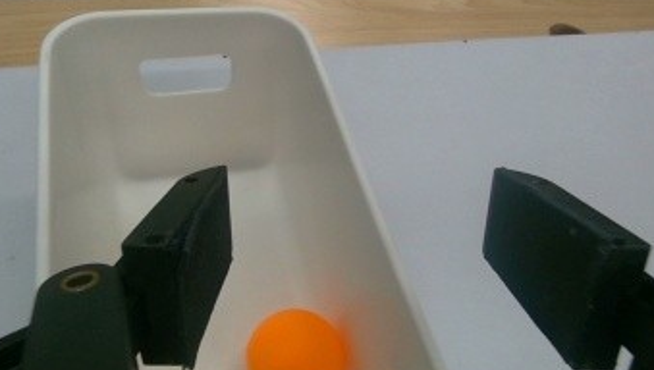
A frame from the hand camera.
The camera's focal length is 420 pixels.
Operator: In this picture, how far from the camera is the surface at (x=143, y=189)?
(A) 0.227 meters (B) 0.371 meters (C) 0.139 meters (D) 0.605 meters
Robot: (A)
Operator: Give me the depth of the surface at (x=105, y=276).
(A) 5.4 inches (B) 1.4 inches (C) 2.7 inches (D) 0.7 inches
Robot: (C)
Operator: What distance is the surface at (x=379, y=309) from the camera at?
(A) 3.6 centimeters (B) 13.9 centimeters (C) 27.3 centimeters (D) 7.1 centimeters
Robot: (B)
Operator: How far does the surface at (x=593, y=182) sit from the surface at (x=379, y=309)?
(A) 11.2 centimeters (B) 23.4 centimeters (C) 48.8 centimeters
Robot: (B)
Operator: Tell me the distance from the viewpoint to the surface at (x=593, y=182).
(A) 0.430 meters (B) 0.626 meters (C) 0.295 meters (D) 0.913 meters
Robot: (C)
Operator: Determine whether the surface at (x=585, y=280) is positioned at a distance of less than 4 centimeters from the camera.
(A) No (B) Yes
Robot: (A)
